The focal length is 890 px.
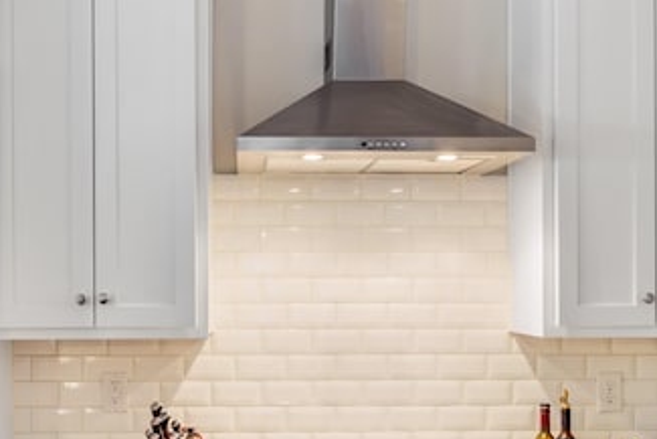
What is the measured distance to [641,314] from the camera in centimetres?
249

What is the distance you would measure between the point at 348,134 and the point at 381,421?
0.98m

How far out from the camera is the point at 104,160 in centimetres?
241

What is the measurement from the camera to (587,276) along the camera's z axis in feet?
8.16

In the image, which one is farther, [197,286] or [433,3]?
[433,3]

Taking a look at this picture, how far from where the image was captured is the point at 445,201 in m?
2.82

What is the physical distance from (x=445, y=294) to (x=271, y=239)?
22.4 inches

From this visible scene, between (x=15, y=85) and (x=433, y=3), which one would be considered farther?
(x=433, y=3)

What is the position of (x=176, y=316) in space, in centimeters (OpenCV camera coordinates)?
(-41, 26, 239)

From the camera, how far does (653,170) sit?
2521 mm

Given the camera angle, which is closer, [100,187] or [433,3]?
[100,187]

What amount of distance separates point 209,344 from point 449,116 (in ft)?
3.31

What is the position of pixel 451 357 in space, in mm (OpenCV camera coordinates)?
(385, 432, 2786)

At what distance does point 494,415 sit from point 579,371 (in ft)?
0.99

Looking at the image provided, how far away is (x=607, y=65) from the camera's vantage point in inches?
100

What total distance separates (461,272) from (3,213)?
4.53 ft

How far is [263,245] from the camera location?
108 inches

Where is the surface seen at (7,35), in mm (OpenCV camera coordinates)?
(-877, -500, 2424)

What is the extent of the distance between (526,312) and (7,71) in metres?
1.62

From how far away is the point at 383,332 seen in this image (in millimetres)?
2773

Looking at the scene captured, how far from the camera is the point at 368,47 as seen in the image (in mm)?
2587
